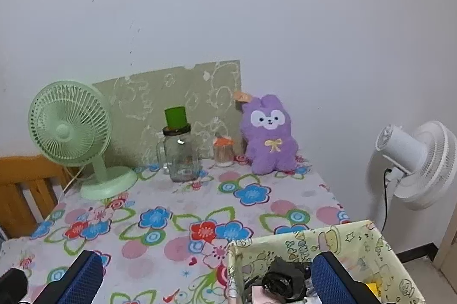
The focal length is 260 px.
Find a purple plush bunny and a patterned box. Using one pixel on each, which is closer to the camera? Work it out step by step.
Purple plush bunny: pixel (268, 135), depth: about 63.8 cm
Patterned box: pixel (396, 264), depth: about 22.5 cm
Depths: 22.5 < 63.8
Closer: patterned box
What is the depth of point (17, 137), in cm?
75.2
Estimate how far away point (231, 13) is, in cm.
60.5
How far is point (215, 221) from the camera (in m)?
0.51
